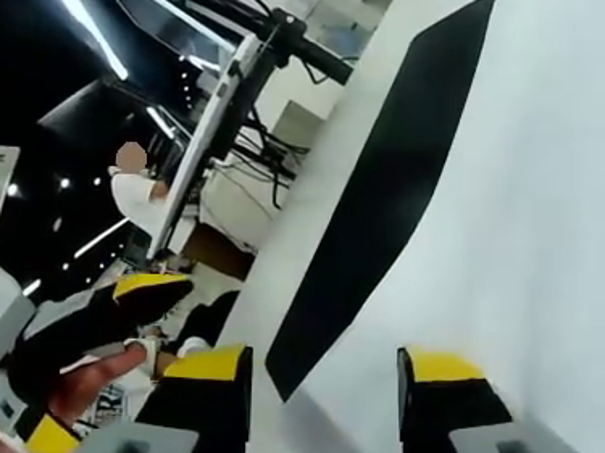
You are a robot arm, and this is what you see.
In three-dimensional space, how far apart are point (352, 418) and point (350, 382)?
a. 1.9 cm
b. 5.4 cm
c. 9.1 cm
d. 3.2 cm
a
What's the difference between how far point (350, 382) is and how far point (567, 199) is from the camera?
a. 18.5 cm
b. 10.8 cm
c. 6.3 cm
c
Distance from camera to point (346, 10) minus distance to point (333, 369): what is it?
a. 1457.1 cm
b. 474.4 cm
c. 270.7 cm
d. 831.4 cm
c
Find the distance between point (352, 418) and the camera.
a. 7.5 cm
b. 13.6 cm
b
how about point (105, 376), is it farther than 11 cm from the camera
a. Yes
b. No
a
